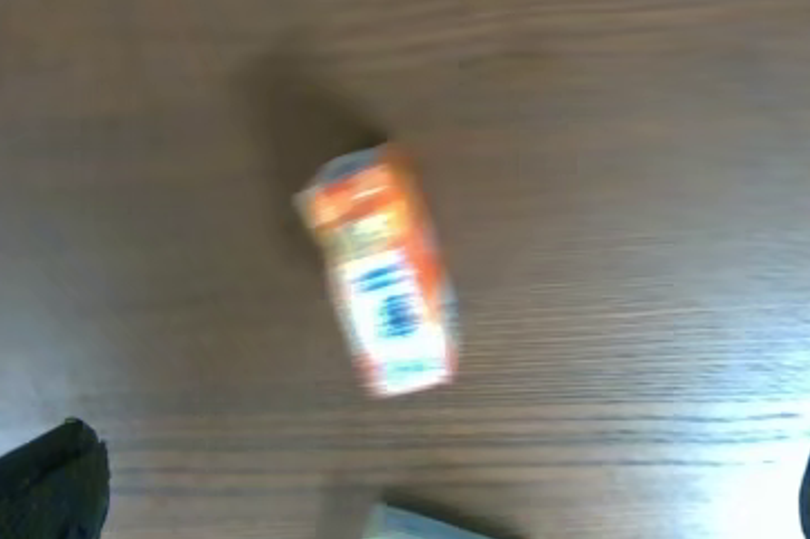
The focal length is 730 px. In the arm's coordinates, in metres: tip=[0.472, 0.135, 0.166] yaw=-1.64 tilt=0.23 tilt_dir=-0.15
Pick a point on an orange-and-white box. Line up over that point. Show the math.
Orange-and-white box: pixel (361, 204)
Going straight down, the gripper lands at: (445, 199)
Error right in the picture ≈ -0.025 m
Error up in the picture ≈ 0.008 m
Picture right, in the arm's axes = (cos(yaw), sin(yaw)) = (cos(-1.64), sin(-1.64)) = (-0.069, -0.998)
Picture up, in the arm's axes = (-sin(yaw), cos(yaw)) = (0.998, -0.069)
Move = error right × picture right + error up × picture up = -0.025 × (-0.069, -0.998) + 0.008 × (0.998, -0.069) = (0.010, 0.024) m
New position = tip + move = (0.472, 0.135) + (0.010, 0.024) = (0.482, 0.159) m
Length of the move = √(0.010² + 0.024²) = 0.026 m
Lined up before the move (within 0.02 m)? 0.026 ≥ 0.02, so no
